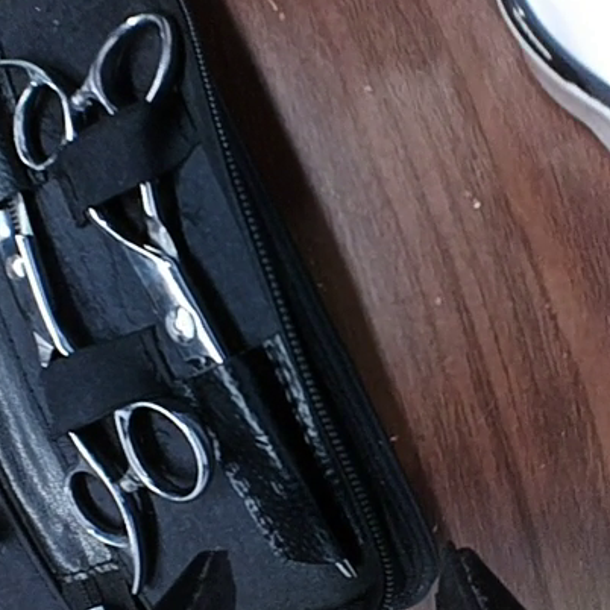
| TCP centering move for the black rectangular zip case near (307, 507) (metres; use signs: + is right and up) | (-0.006, +0.000) |
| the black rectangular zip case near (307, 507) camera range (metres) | 0.109 |
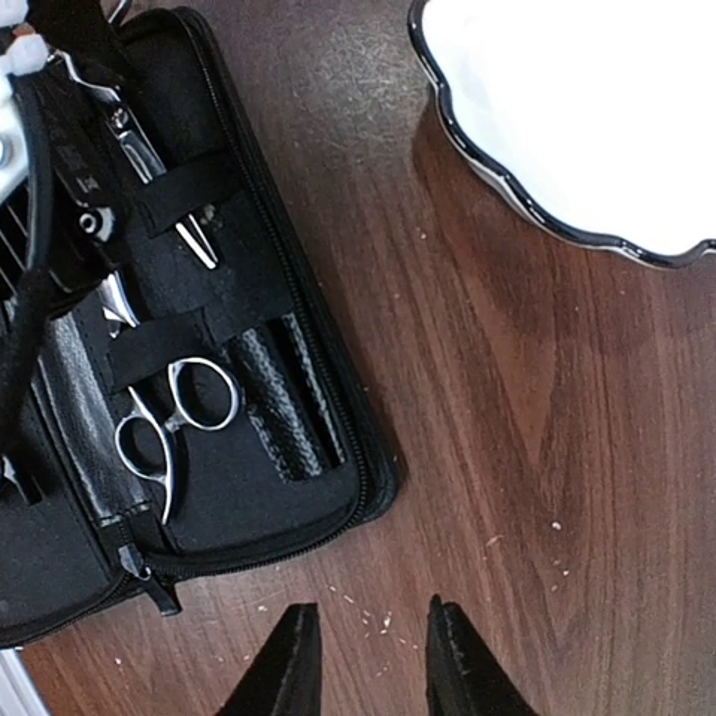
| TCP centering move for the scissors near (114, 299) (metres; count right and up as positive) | (-0.092, +0.039) |
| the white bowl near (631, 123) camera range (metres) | 0.124 |
